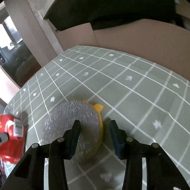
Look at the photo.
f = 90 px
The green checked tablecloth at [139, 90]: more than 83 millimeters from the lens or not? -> Yes
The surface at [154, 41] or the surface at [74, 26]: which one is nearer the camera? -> The surface at [154, 41]
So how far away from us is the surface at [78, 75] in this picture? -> Approx. 217 millimeters
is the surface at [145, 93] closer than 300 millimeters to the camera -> Yes
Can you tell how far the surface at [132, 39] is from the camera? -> Approx. 187 millimeters
